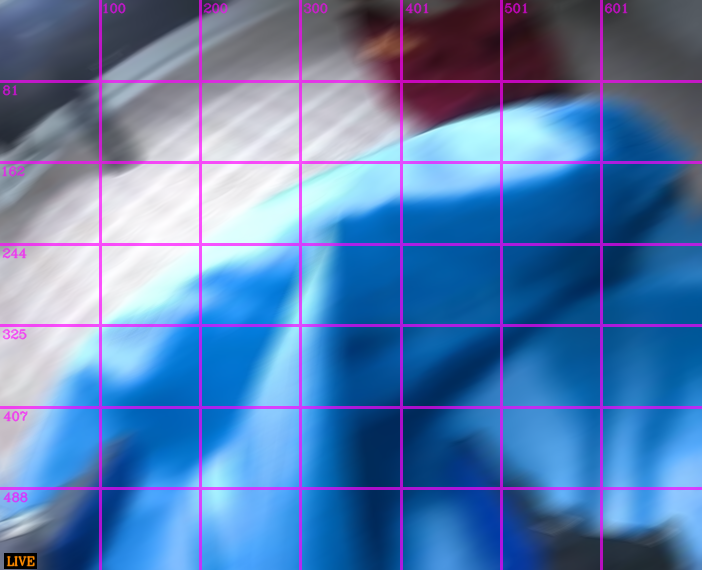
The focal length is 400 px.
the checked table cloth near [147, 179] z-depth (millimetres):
279
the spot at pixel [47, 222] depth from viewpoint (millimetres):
263
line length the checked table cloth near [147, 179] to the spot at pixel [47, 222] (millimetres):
102
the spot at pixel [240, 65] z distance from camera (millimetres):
362
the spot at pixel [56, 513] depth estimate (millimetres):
51
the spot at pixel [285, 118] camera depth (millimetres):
309
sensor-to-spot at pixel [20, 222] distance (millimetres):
265
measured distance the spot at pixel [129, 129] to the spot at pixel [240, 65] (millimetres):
134
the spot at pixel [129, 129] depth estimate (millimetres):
316
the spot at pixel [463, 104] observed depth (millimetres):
292
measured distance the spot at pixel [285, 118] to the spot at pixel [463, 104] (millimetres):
148
